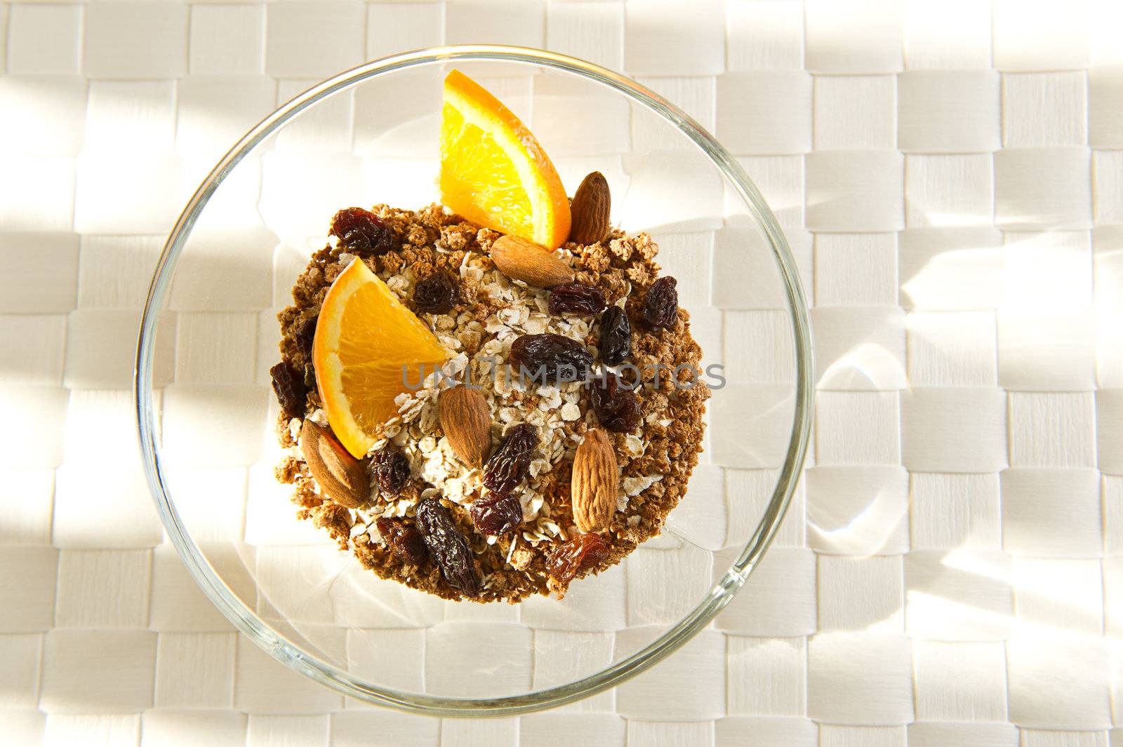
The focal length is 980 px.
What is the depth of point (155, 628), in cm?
25.3
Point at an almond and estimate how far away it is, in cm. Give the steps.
Position in the image: (594, 482)
Endpoints: (592, 531), (596, 428)
Size in the image = sqrt((596 - 592)^2 + (531 - 428)^2) = 103 px
True size: about 2.2 cm
Depth = focal length * true size / size in the image = 980 * 2.2 / 103 = 20.9 cm
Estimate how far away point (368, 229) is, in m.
0.223
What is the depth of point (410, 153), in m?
0.238
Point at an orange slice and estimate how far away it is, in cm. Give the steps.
Position in the image: (366, 355)
Endpoints: (359, 456), (366, 266)
Size in the image = sqrt((366 - 359)^2 + (456 - 266)^2) = 190 px
True size: about 4.2 cm
Depth = focal length * true size / size in the image = 980 * 4.2 / 190 = 21.7 cm
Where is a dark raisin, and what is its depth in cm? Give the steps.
Position in the image: (448, 546)
Endpoints: (422, 499), (474, 595)
Size in the image = sqrt((474 - 422)^2 + (595 - 499)^2) = 109 px
True size: about 2.4 cm
Depth = focal length * true size / size in the image = 980 * 2.4 / 109 = 21.6 cm
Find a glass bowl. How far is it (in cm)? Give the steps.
Position in the image: (243, 338)
Endpoints: (147, 461), (804, 304)
Size in the image = sqrt((804 - 147)^2 + (461 - 304)^2) = 675 px
True size: about 16.4 cm
Depth = focal length * true size / size in the image = 980 * 16.4 / 675 = 23.8 cm
